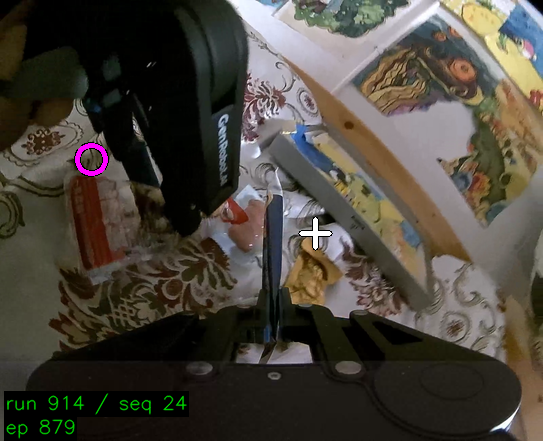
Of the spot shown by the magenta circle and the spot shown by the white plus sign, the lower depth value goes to the spot shown by the magenta circle.
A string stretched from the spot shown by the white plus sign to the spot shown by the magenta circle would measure 10.2 inches.
